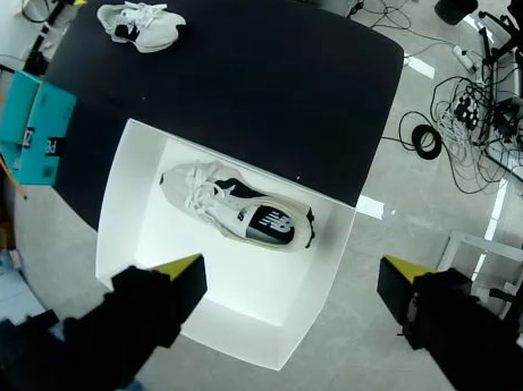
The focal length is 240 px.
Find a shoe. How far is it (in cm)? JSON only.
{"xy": [210, 192], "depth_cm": 37.3}
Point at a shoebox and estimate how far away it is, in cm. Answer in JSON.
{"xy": [263, 300], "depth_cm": 44.2}
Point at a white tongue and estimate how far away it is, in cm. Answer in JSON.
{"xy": [235, 220], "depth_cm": 34.7}
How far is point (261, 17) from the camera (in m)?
0.457
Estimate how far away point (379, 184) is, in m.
1.195
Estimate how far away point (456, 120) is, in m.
1.164
